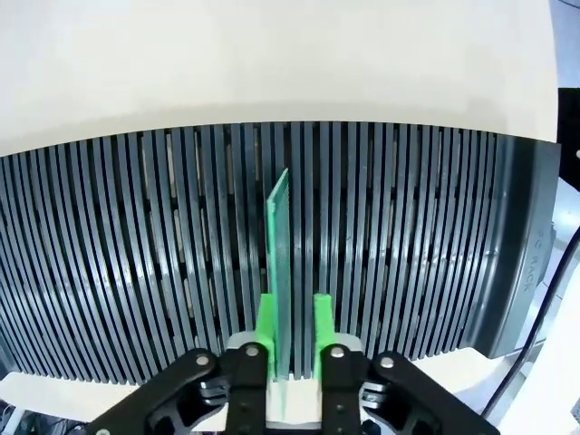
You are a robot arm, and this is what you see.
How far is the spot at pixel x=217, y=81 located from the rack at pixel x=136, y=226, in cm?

About 9.6 cm.

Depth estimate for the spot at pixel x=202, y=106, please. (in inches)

About 7.0 in.

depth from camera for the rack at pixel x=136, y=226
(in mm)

About 173 mm.

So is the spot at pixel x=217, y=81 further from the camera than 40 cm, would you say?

Nope.

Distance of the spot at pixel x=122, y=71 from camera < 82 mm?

Nope.

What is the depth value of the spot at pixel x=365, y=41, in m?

About 0.176 m.

